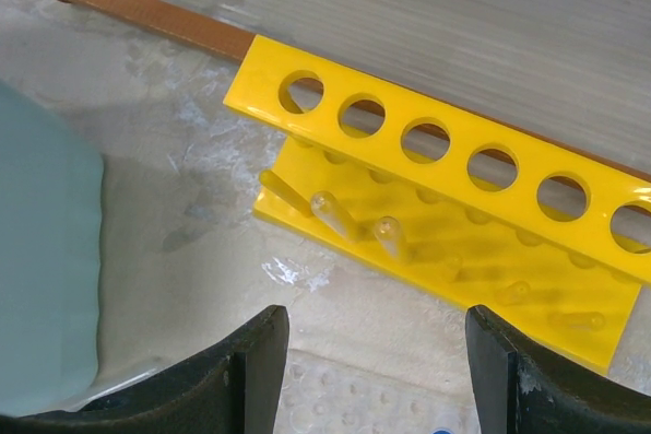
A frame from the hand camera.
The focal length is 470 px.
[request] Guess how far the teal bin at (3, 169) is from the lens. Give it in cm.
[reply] 23.1 centimetres
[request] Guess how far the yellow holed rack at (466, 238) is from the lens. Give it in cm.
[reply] 27.5 centimetres
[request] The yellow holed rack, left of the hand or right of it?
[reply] Right
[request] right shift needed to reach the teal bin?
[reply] No
